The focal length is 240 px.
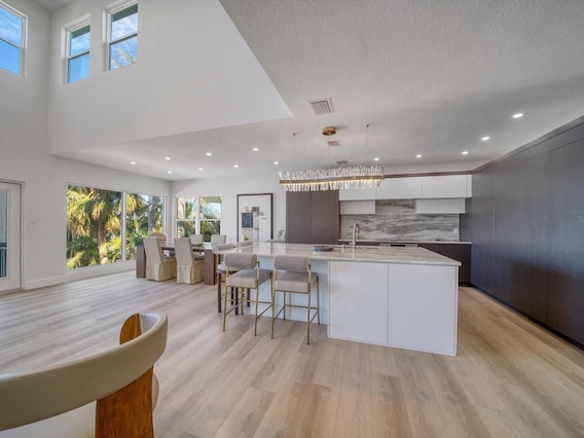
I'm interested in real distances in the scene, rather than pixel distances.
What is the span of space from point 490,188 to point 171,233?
27.6 feet

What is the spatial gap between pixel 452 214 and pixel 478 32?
4.54 metres

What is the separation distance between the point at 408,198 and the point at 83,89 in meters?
7.01

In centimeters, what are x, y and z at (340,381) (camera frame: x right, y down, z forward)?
(40, 136, 201)

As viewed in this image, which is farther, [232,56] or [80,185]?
[80,185]

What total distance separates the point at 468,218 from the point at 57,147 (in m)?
8.58

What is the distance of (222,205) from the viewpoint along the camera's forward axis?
24.1ft

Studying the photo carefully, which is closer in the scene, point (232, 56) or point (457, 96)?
point (457, 96)

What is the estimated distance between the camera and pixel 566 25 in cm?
167

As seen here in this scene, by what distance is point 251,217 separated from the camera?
6942 millimetres

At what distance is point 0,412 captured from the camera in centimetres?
55

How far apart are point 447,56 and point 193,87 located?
3373 millimetres

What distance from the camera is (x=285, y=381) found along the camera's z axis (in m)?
2.00

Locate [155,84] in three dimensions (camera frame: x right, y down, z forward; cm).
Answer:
(-231, -227, 405)

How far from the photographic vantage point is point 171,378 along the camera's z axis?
202 centimetres

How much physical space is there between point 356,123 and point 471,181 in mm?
3311

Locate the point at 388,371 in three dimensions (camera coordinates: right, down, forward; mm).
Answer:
(857, 1364, 2166)

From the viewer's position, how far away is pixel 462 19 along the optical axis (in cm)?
164

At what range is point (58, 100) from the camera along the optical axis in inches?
190

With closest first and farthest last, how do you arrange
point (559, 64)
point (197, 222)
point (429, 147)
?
point (559, 64) → point (429, 147) → point (197, 222)

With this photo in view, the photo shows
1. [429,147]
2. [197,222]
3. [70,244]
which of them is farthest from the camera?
[197,222]

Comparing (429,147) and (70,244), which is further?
(70,244)

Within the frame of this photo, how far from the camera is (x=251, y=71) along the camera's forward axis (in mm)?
3377
